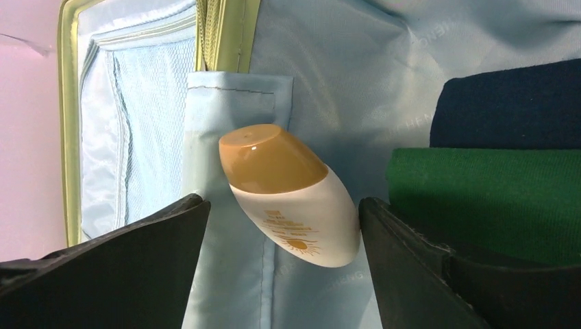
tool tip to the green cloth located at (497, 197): 0.089 metres
